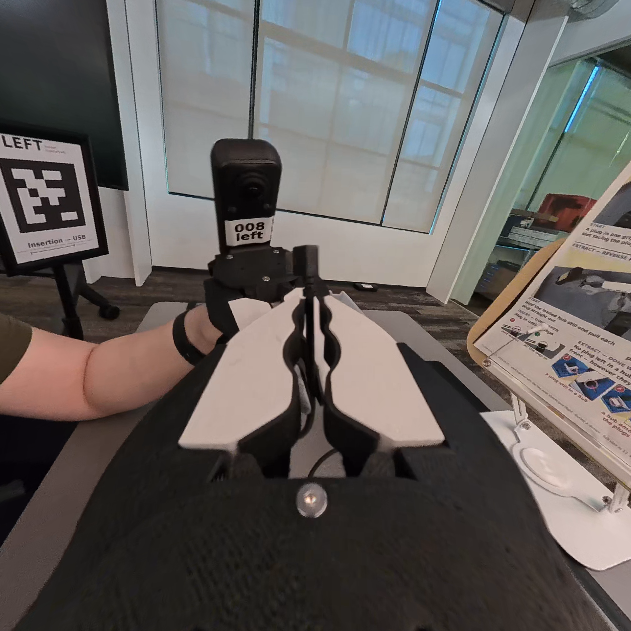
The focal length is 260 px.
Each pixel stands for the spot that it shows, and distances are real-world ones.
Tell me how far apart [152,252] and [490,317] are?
2965mm

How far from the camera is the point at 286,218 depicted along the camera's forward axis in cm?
280.7

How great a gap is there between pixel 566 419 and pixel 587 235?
0.828 feet

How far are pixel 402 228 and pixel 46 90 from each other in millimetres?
3046

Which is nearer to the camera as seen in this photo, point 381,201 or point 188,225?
point 188,225

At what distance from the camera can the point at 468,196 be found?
307.7cm

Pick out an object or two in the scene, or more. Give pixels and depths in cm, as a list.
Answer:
- instruction board [563,324]: 36.0 cm

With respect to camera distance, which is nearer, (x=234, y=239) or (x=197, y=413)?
(x=197, y=413)

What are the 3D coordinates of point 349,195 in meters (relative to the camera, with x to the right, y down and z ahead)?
(0.381, -1.331, 2.934)

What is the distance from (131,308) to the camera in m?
2.015

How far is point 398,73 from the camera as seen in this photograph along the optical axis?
2.535m

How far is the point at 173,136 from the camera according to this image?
231.7cm

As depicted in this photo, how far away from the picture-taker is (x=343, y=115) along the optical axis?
2.581 m

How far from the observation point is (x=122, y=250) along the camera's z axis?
234.6 cm

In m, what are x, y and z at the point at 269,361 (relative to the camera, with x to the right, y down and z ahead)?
(-0.015, 0.015, 0.088)

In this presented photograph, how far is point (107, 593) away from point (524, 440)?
609mm

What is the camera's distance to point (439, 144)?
292.1cm

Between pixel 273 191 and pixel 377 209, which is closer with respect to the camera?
pixel 273 191
